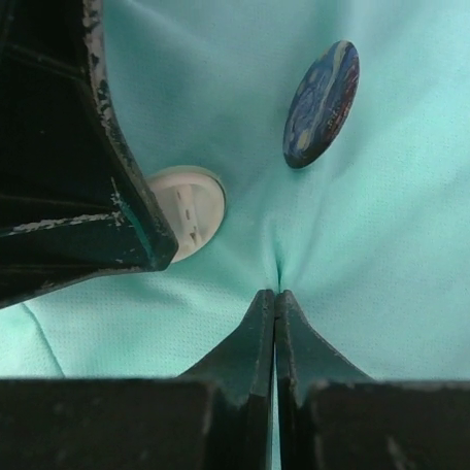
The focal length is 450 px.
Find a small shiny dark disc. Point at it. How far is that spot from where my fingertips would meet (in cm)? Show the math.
Where the fingertips would meet: at (275, 299), depth: about 15.0 cm
Small shiny dark disc: at (320, 107), depth: about 14.2 cm
Forward = object depth - fingertip depth = 14.2 - 15.0 = -0.8 cm
Right of the fingertips: about 1.4 cm
Down from the fingertips: about -6.2 cm
Total distance = sqrt(forward^2 + right^2 + down^2) = sqrt((-0.8)^2 + 1.4^2 + (-6.2)^2) = 6.4 cm
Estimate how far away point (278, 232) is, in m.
0.169
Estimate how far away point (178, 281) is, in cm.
16.6
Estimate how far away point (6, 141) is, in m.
0.090
